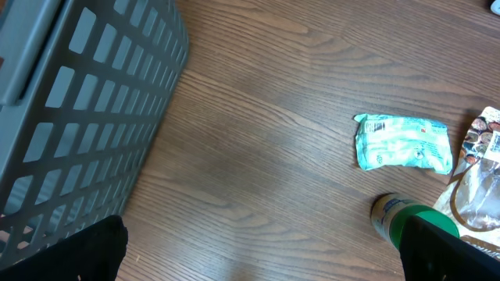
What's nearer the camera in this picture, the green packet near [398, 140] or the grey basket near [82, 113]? the grey basket
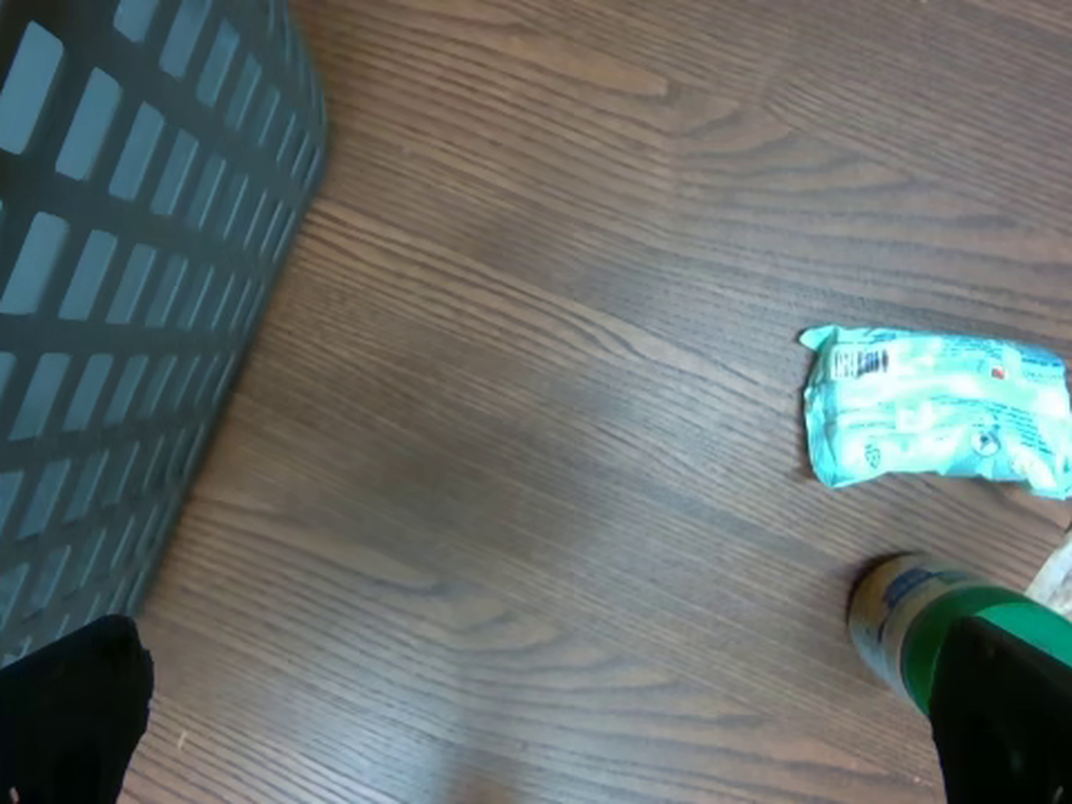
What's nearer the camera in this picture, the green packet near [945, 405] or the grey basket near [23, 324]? the grey basket
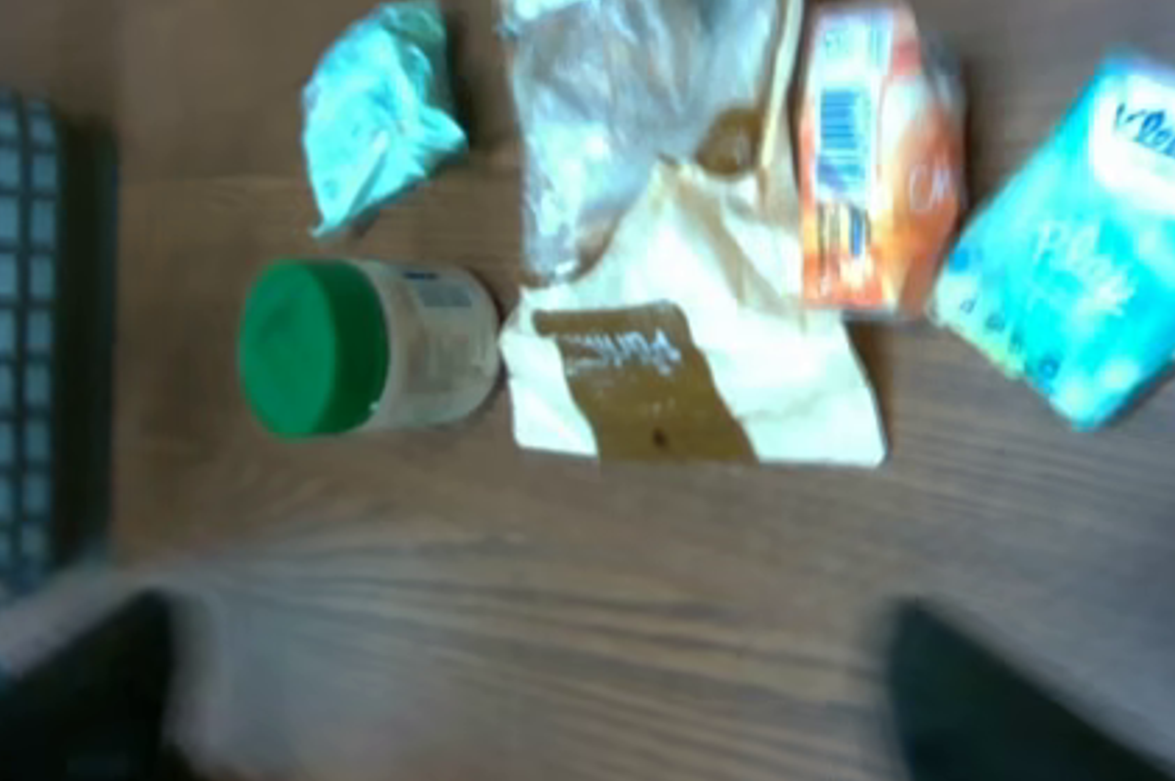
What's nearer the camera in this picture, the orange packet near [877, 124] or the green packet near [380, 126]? the orange packet
